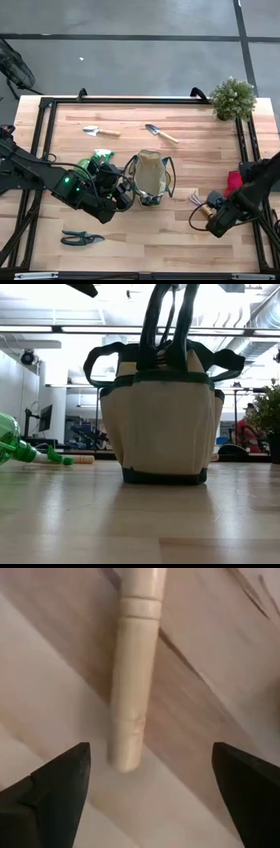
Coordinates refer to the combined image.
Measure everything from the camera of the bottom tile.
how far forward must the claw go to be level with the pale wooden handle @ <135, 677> ~1.4 centimetres
